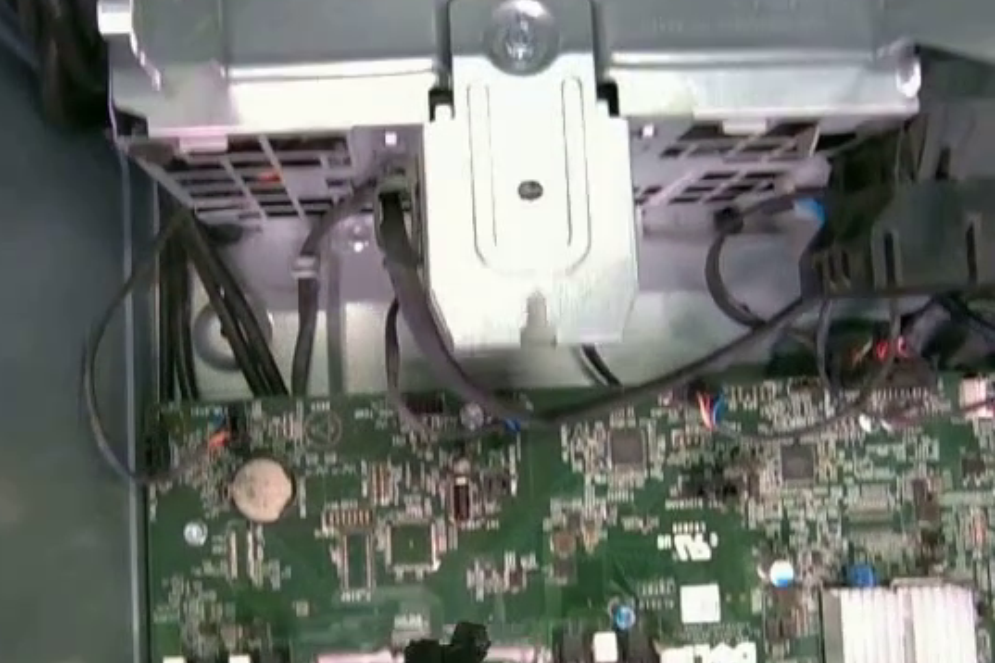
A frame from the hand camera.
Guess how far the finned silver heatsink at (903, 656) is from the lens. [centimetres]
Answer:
Around 24.0cm.
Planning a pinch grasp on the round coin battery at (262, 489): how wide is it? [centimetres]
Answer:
I'd put it at 2.3cm.
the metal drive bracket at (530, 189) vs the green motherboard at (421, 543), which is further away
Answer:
The green motherboard is further.
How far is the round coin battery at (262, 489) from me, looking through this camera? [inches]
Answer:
The depth is 9.6in.
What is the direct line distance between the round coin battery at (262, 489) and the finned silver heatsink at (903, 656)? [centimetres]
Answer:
It comes to 21.9cm.
